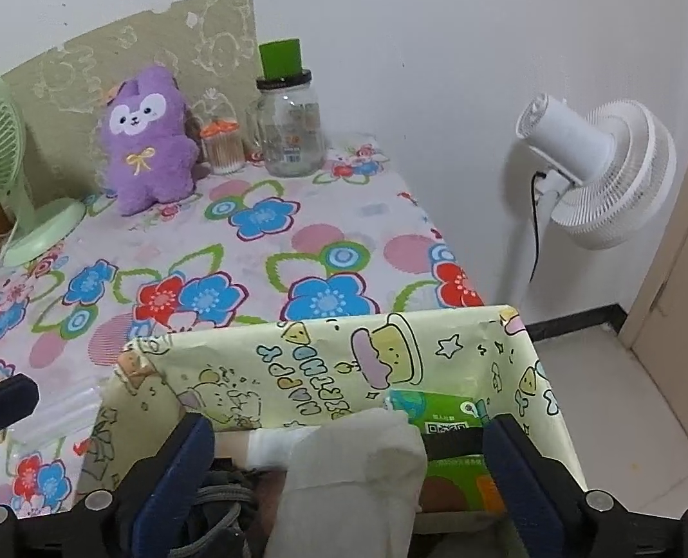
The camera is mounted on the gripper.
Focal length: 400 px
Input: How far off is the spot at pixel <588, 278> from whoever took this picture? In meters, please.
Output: About 1.023 m
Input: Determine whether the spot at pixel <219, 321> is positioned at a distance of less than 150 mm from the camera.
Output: No
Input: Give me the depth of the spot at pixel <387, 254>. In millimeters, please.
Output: About 384 mm
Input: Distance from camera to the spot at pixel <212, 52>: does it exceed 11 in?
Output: Yes
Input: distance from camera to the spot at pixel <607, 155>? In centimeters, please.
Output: About 52.9 cm
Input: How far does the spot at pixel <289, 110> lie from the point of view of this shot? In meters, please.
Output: About 0.483 m
